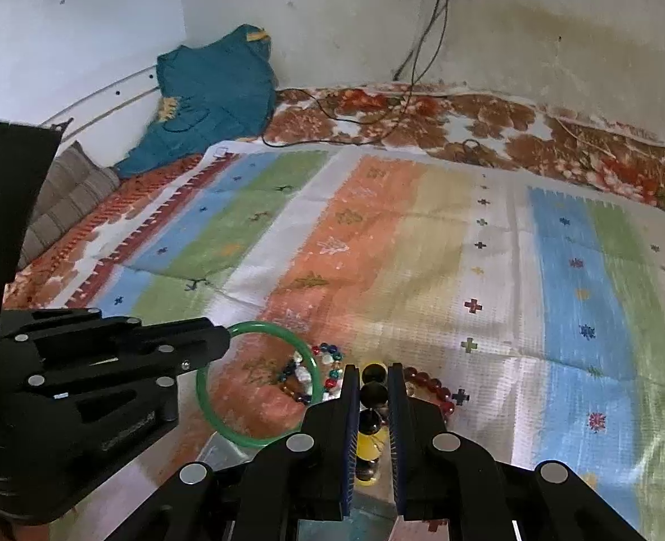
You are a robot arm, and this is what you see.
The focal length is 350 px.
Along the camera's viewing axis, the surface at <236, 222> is 52.4cm out.
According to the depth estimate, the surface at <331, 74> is 91.7cm from the camera.
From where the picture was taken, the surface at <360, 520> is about 20.7cm away.
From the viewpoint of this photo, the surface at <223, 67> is 89.8cm away.
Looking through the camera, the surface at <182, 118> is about 79.7cm away.
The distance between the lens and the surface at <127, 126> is 87.9cm.
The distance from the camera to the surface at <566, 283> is 35.7cm.
